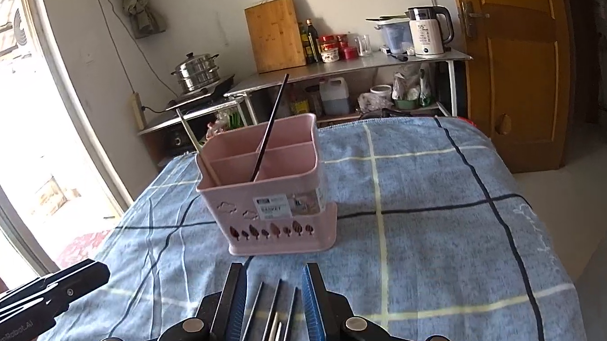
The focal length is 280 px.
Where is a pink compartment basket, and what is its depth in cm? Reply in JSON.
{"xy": [282, 212], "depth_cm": 31.6}
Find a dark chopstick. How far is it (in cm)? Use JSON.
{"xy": [264, 143], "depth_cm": 31.5}
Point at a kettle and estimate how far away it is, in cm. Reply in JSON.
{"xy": [429, 42], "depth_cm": 89.8}
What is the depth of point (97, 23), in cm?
114.3
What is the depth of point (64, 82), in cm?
108.2
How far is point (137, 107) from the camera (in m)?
1.47
